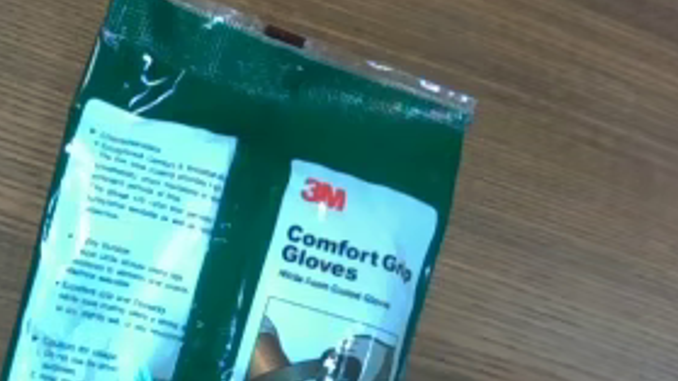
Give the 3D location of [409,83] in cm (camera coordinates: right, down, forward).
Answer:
(2.4, -3.9, 30.2)

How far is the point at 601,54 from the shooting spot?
33.7 centimetres

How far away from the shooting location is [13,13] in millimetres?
249

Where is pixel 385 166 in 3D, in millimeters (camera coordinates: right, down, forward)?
(15, -8, 283)

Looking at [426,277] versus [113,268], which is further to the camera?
[426,277]

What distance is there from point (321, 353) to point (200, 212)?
6.1 centimetres

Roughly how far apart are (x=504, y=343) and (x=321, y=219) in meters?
0.091

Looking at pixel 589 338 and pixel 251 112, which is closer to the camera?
pixel 251 112

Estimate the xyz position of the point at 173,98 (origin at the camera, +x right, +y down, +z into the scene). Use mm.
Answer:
(-54, -30, 254)

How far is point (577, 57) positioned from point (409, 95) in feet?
0.253

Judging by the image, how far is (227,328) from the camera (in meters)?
0.252

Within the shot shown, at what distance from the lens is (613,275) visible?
1.078ft

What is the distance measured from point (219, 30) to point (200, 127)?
0.035 metres

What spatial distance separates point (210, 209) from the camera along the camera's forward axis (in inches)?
9.95

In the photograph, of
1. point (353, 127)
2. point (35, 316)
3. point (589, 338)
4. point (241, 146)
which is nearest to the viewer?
point (35, 316)

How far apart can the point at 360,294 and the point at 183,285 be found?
6.0cm

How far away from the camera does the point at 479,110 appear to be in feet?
1.030

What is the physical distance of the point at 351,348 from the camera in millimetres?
265

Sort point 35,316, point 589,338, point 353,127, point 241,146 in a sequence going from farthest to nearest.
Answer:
point 589,338 → point 353,127 → point 241,146 → point 35,316

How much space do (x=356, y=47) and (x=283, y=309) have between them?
0.102 metres

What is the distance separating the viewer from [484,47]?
317mm

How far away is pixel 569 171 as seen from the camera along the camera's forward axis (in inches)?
12.84

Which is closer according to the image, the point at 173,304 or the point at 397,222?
the point at 173,304
